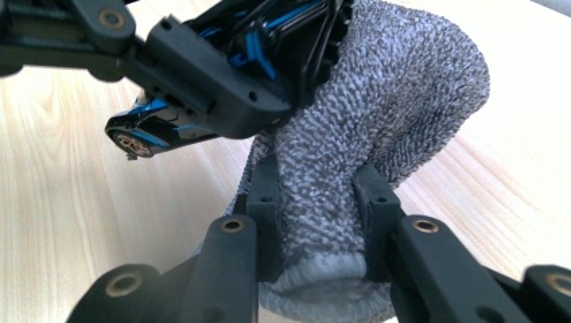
What's the as-the-crow-flies distance from the surface at (268, 195) to the blue-and-black toy car located at (160, 135)? A rough figure will do.
=> The distance is about 82 mm.
Give me the range from the camera to the grey sock located at (377, 115). A rough figure will do.
=> Around 93 mm.
nearer the camera? the surface at (57, 193) or the blue-and-black toy car located at (160, 135)
=> I'd say the blue-and-black toy car located at (160, 135).
Which is at less depth: the surface at (424, 162) or the surface at (309, 269)?
=> The closer one is the surface at (309, 269).
Where along the depth axis is the surface at (345, 206), counting from the camera? A rough figure will do.
=> 83 mm.
